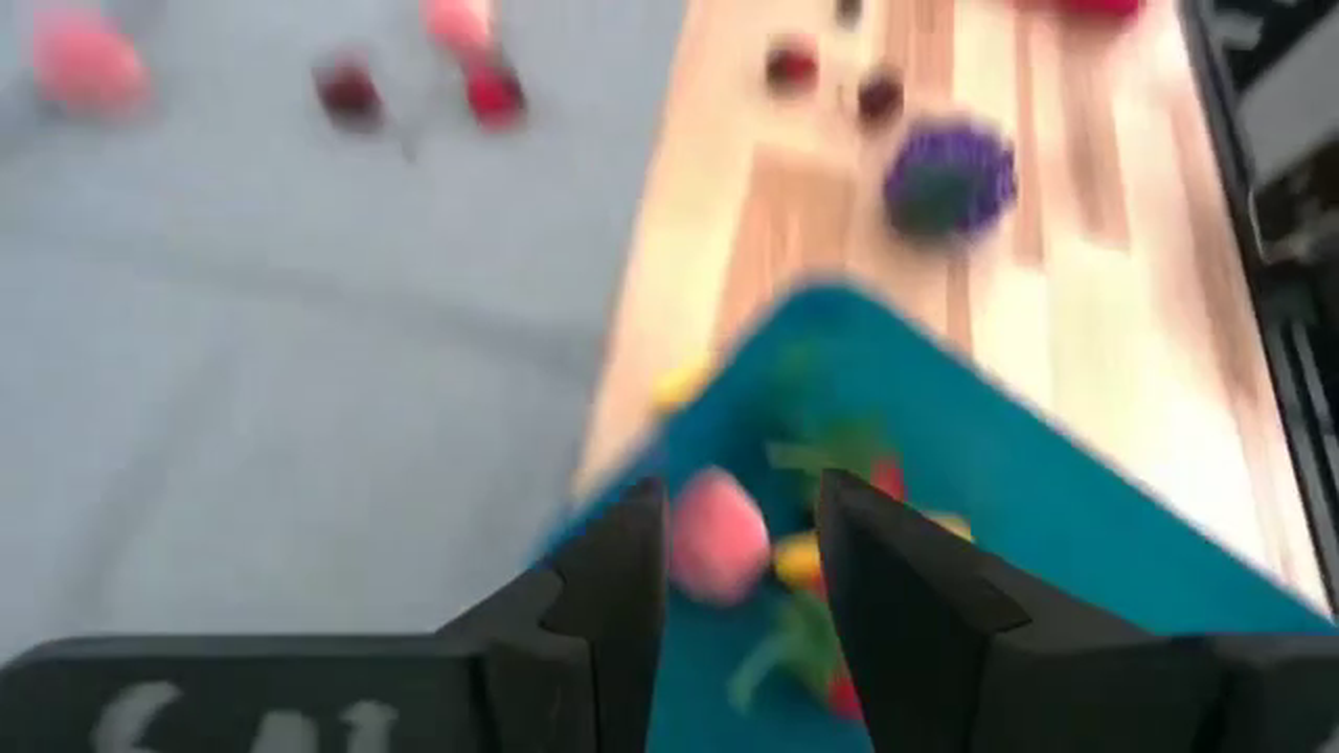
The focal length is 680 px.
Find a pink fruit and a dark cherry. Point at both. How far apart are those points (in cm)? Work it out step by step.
Pink fruit: pixel (718, 530), depth: about 19.2 cm
Dark cherry: pixel (881, 86), depth: about 31.1 cm
Gap across the image: about 19.7 cm
Depth gap = 31.1 - 19.2 = 11.9 cm
Total distance = sqrt(gap across the image^2 + depth gap^2) = sqrt(19.7^2 + 11.9^2) = 23.0 cm
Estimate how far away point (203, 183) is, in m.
0.25
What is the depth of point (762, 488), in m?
0.21
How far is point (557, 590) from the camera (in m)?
0.07
